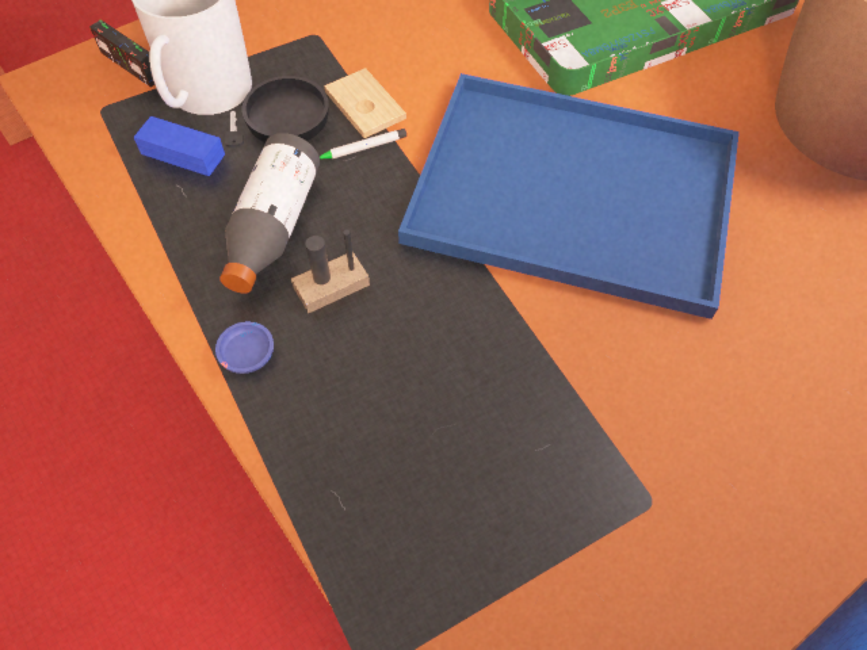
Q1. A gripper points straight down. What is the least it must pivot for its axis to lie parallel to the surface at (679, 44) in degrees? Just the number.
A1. 0

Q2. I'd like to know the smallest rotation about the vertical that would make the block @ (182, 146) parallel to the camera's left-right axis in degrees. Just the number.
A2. 22

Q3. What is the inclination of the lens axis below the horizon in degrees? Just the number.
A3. 59

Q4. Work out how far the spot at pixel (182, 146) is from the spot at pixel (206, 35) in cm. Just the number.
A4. 11.4

